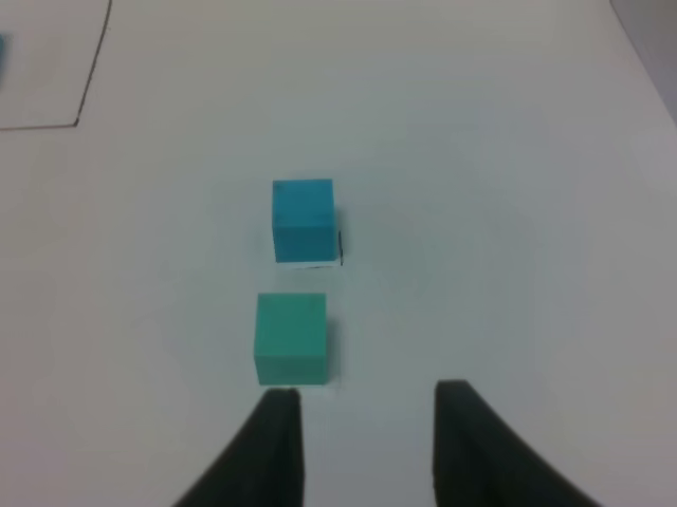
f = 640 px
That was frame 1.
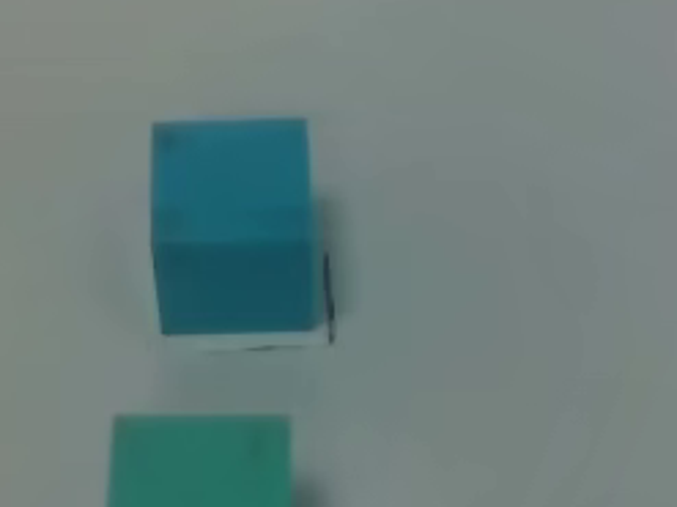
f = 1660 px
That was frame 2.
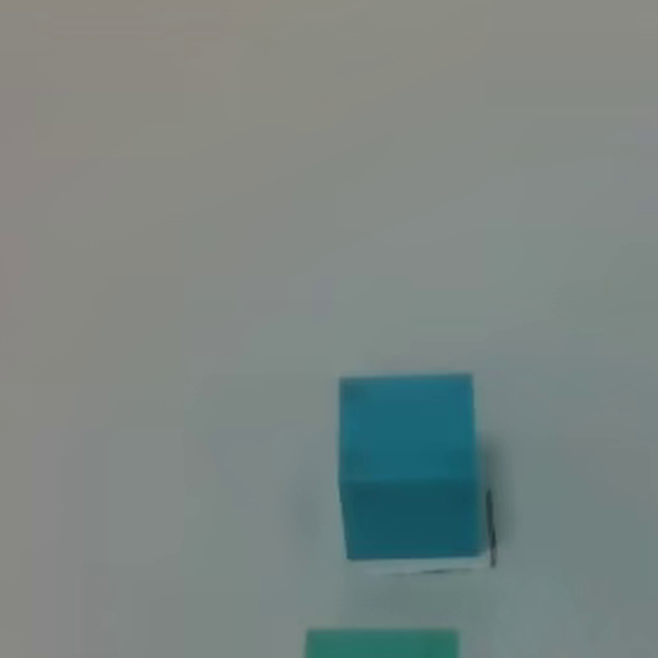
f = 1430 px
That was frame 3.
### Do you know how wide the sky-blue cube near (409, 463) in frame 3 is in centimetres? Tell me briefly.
That'd be about 4.1 centimeters.

